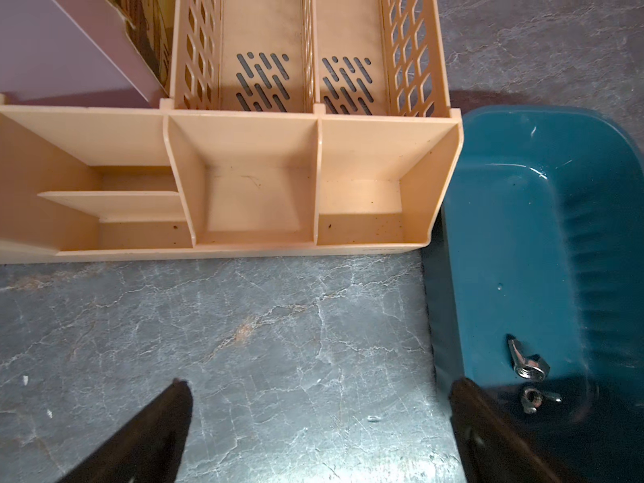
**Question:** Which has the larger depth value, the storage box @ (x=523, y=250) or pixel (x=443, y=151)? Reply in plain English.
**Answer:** For the storage box @ (x=523, y=250) versus pixel (x=443, y=151), the deeper object is the storage box @ (x=523, y=250).

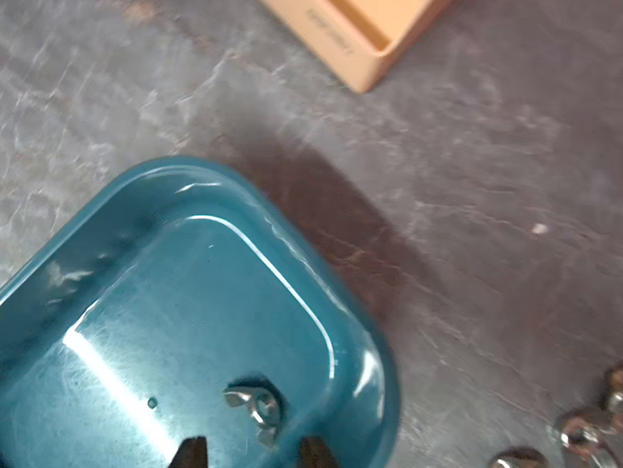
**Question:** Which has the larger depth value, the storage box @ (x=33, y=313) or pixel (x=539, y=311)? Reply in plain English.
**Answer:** For the storage box @ (x=33, y=313) versus pixel (x=539, y=311), the deeper object is pixel (x=539, y=311).

